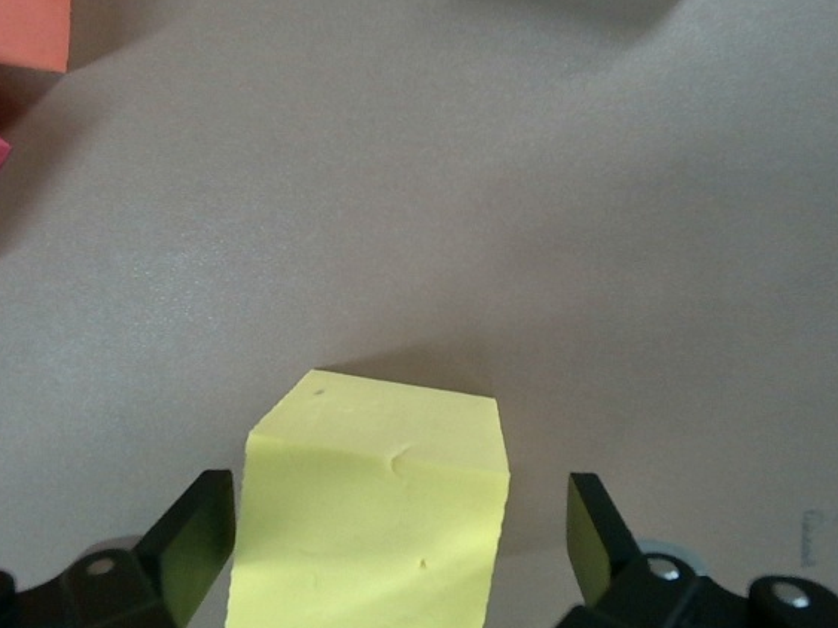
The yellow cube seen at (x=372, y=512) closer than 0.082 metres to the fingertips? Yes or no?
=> Yes.
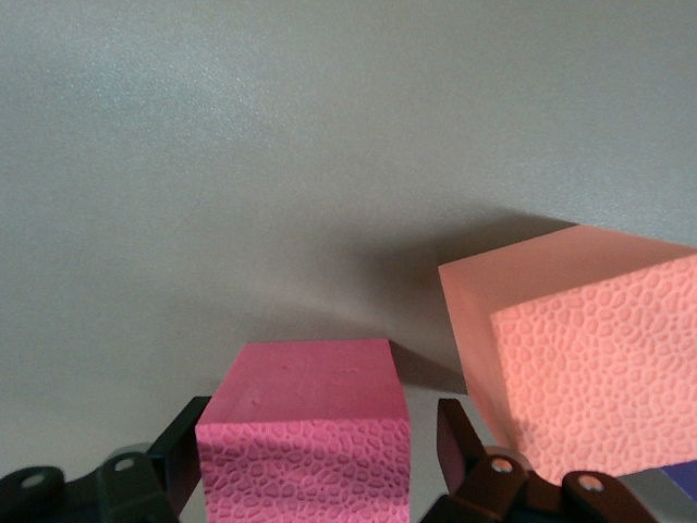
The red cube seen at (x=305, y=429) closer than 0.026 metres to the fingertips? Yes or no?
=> No.
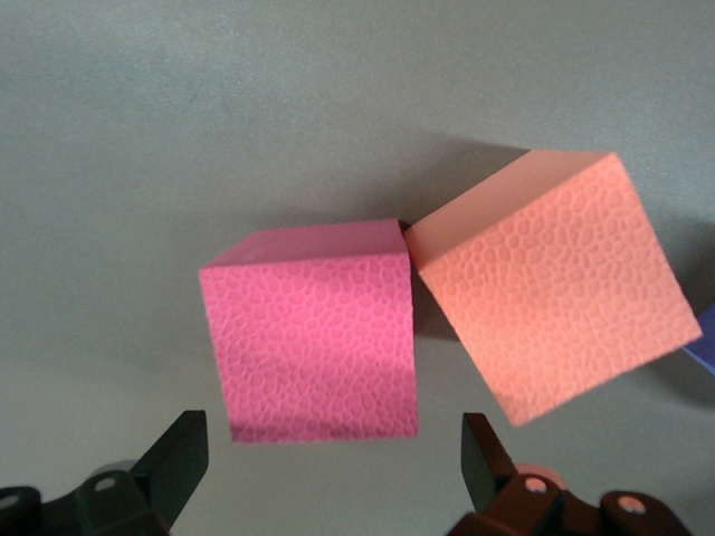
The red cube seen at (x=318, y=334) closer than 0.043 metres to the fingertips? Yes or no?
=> No.
